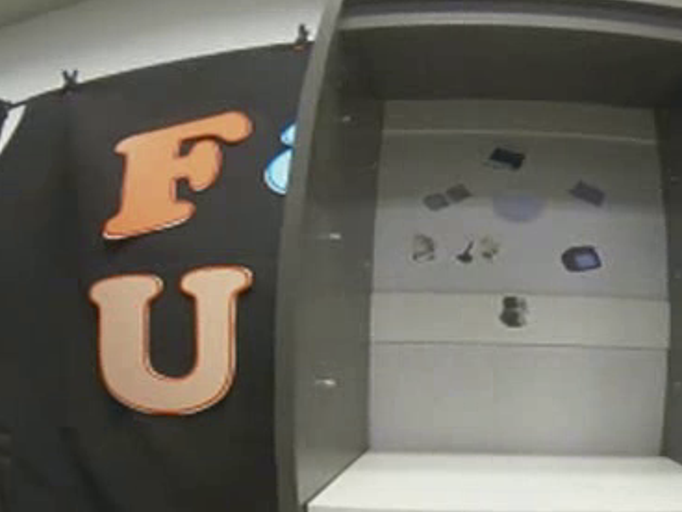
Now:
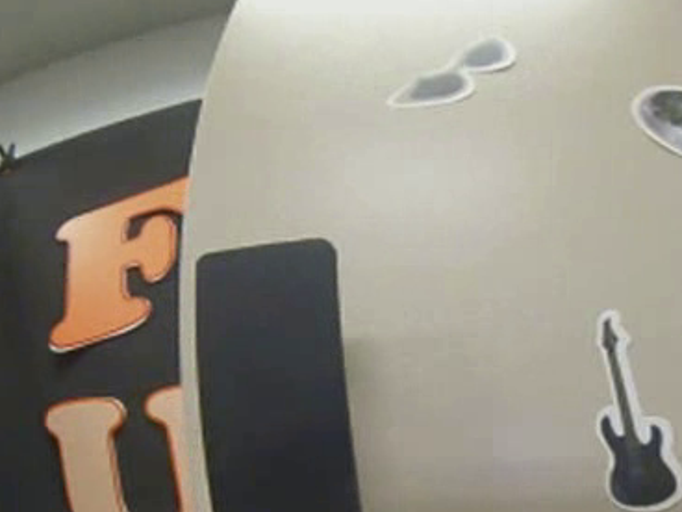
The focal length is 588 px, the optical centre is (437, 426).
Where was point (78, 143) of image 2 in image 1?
[137, 75]
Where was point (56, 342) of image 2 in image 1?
[109, 231]
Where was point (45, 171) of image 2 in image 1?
[104, 95]
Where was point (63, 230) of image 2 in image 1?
[121, 145]
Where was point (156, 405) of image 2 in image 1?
[190, 281]
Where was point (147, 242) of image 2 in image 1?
[195, 159]
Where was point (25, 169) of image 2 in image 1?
[85, 92]
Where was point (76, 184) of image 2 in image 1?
[134, 109]
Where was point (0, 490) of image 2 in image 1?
[39, 356]
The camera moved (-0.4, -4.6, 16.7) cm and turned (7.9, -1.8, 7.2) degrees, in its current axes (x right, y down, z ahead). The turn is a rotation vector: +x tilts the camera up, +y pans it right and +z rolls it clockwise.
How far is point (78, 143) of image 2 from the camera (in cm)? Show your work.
In image 1: (137, 75)
Lens distortion: too large to triangulate
Depth by eye ≈ 83.2 cm
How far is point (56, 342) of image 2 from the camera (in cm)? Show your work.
In image 1: (109, 231)
Lens distortion: too large to triangulate
Depth by eye ≈ 77.2 cm
